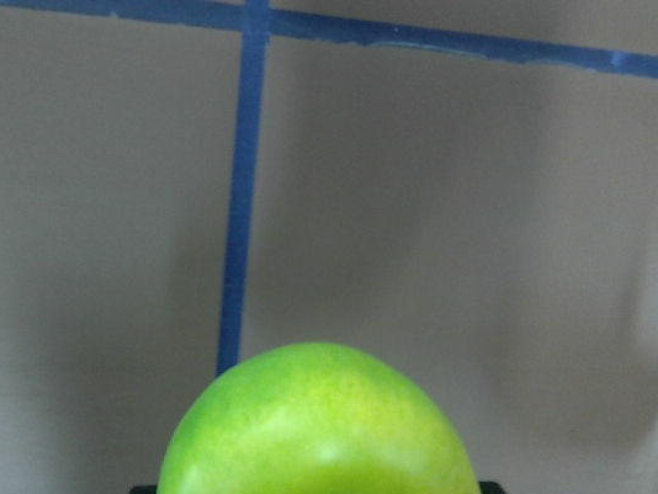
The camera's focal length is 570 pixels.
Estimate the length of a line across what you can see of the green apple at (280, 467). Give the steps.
Real size: about 7.5 cm
Opposite edges: (162, 467), (471, 467)
Size in the image = 471 - 162 = 309 px
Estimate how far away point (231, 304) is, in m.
0.258
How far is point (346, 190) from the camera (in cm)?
25.8
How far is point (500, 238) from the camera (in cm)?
28.1
